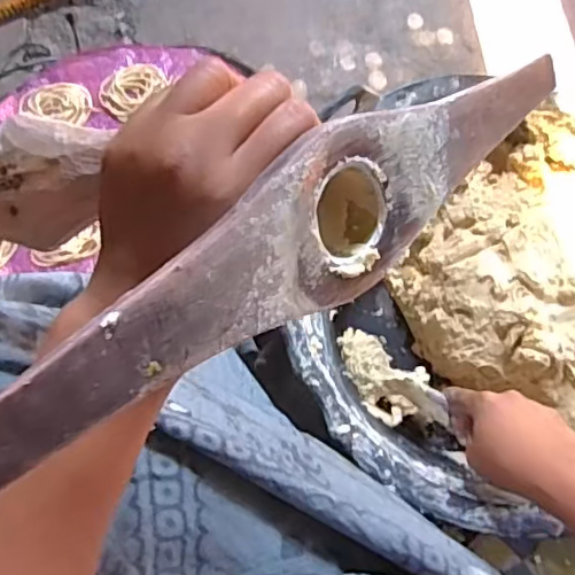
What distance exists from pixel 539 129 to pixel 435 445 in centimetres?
35.4

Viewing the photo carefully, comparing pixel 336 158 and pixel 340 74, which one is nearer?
pixel 336 158

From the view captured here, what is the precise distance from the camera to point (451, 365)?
67.5 centimetres

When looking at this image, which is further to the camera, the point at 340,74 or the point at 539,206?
the point at 340,74

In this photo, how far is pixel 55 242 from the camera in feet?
1.145

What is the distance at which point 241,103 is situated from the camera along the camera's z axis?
241 mm

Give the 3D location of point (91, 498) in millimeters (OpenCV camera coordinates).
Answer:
(-74, 79, 276)

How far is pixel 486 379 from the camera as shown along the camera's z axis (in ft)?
2.139

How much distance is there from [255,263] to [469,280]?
18.92 inches

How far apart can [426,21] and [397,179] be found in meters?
0.696

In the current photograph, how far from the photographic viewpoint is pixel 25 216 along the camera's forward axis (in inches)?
13.60

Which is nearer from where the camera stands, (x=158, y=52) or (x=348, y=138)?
(x=348, y=138)

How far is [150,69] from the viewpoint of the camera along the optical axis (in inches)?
28.22

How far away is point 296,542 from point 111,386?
25.3 centimetres

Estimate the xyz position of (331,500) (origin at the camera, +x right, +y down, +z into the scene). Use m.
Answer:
(0.027, 0.118, 0.393)

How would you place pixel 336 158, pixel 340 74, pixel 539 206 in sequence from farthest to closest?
pixel 340 74 → pixel 539 206 → pixel 336 158

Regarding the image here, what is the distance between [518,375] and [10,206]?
0.479 metres

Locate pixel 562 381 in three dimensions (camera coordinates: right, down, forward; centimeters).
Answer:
(26.4, 8.7, 62.6)

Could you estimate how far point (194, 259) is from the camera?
202mm

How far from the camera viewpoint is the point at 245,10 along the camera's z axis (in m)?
0.878

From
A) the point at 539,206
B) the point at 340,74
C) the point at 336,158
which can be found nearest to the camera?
the point at 336,158

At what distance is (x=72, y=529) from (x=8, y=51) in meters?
0.795

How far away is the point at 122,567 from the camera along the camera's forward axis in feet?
1.184
